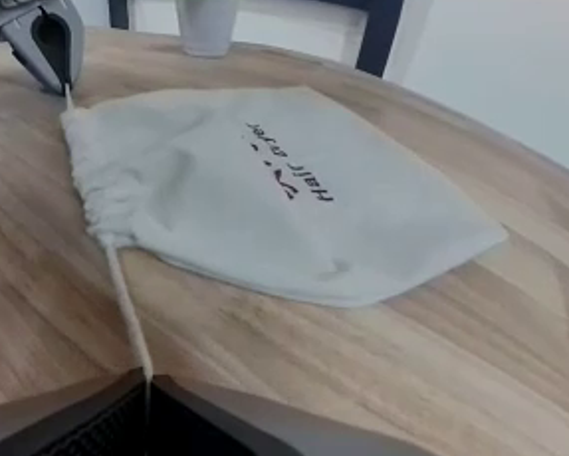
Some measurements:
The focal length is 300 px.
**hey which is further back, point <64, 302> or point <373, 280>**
point <373, 280>

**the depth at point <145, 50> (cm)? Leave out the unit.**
44.7

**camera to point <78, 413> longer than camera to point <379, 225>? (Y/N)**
N

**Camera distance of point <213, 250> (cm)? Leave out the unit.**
15.0

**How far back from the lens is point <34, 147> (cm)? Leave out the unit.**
18.3

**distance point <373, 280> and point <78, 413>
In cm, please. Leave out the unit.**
15.3

